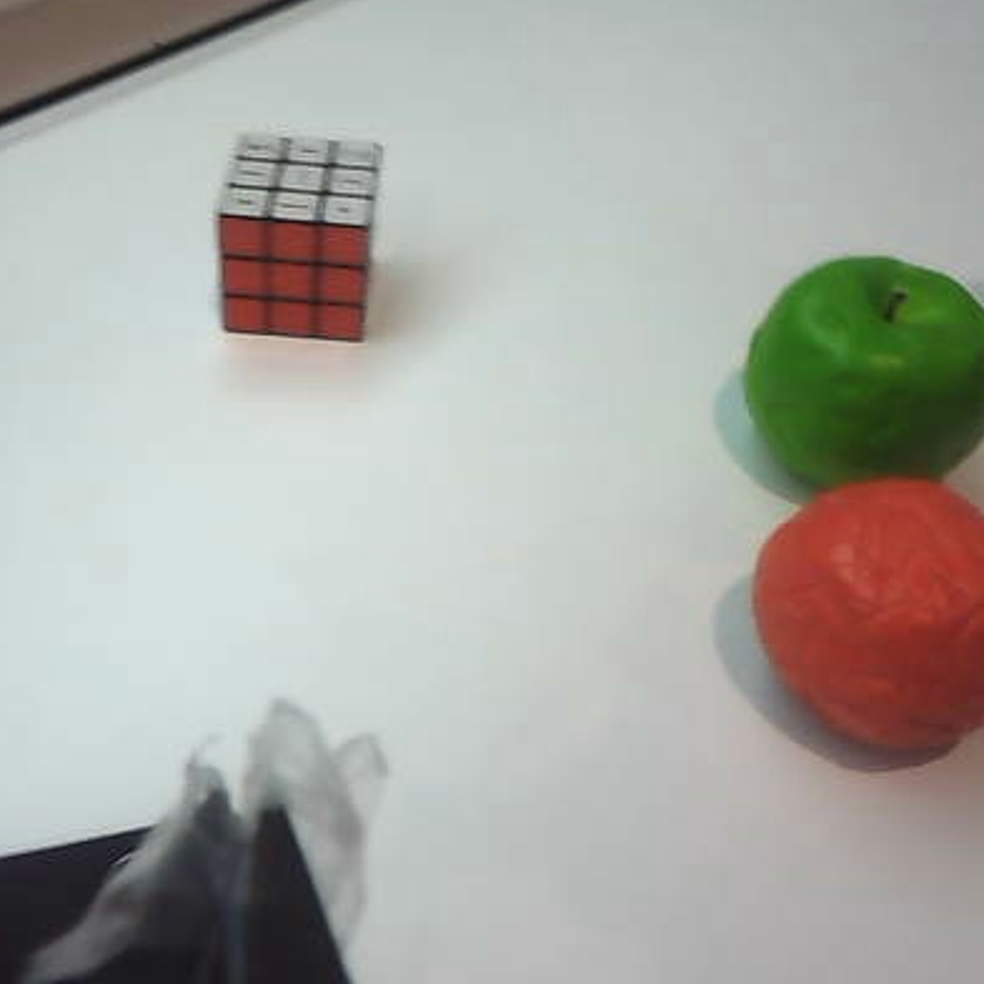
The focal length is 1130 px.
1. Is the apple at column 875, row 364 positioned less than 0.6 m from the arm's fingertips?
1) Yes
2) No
1) Yes
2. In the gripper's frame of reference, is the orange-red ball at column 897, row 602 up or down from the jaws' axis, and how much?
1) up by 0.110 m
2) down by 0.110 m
2) down by 0.110 m
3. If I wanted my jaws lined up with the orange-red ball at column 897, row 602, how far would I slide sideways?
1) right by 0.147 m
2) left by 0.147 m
1) right by 0.147 m
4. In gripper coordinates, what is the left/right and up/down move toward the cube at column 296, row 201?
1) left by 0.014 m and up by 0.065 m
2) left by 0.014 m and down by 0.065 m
2) left by 0.014 m and down by 0.065 m
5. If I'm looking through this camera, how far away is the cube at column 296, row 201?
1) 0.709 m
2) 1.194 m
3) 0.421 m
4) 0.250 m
3) 0.421 m
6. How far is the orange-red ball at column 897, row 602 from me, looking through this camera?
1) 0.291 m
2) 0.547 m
1) 0.291 m
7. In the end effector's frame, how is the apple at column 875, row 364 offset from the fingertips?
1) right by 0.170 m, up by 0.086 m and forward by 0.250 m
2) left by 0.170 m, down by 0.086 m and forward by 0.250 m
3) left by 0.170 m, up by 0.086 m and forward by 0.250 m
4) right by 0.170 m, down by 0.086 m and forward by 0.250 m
4) right by 0.170 m, down by 0.086 m and forward by 0.250 m
